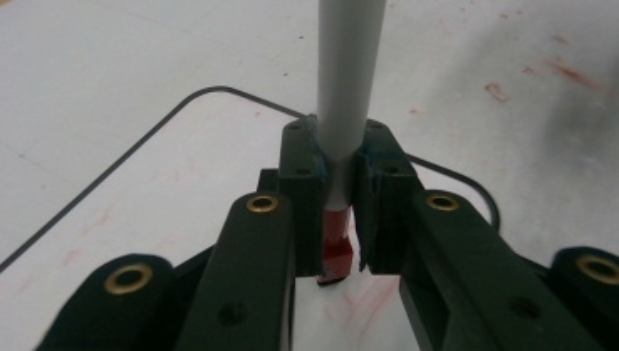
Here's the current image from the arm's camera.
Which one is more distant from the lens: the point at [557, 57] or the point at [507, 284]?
point at [557, 57]
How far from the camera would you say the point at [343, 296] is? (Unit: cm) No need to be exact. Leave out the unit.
13
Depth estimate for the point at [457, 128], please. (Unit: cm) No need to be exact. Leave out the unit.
18
